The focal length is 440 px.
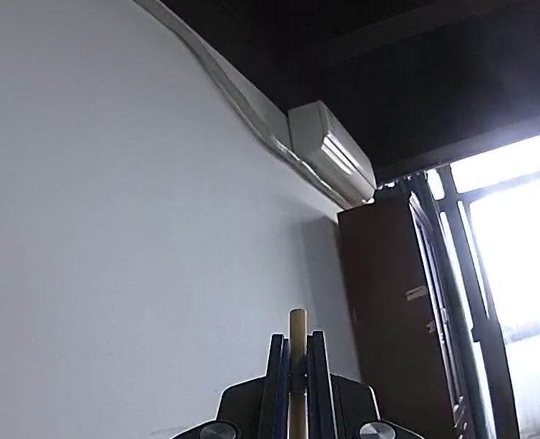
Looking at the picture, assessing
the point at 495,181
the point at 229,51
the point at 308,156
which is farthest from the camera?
the point at 495,181

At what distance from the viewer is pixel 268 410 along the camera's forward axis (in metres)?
0.086

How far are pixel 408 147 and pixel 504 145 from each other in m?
0.698

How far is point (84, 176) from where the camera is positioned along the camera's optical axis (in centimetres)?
91.7

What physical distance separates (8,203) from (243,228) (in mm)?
862

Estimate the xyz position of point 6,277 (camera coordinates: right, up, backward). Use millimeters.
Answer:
(-468, -94, -669)

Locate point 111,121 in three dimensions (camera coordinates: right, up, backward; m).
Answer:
(-0.402, 0.250, -1.046)

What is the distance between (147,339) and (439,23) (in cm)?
216.7

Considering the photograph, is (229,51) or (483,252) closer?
(229,51)

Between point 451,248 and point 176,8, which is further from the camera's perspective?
point 451,248

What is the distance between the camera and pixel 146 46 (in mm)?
1269

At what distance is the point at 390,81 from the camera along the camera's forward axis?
8.196 feet

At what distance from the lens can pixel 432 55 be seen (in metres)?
2.323

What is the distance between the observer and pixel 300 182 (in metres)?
2.090

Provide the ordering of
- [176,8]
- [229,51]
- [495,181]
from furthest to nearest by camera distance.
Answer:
[495,181] → [229,51] → [176,8]

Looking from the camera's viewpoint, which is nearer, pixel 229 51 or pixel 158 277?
pixel 158 277

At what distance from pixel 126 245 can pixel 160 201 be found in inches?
7.62

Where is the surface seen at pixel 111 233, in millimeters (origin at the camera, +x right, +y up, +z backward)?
(-356, -27, -940)

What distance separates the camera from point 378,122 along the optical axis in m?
2.773

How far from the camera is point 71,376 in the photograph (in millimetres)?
723

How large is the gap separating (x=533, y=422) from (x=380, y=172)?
2.101 m

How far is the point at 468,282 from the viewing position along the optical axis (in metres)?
2.862

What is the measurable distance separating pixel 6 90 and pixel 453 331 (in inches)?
105.23
